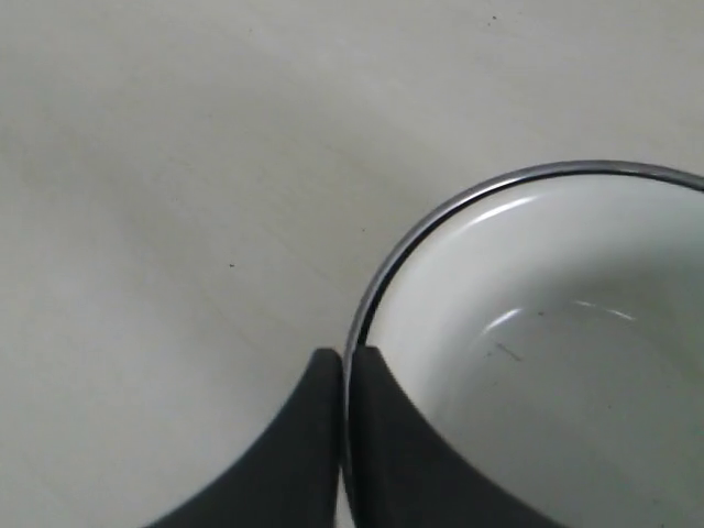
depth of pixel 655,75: 284 mm
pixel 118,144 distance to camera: 294 mm
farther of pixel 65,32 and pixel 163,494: pixel 65,32
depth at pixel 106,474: 209 mm
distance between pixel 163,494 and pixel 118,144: 180 mm
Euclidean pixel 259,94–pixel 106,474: 200 mm
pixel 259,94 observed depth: 304 mm
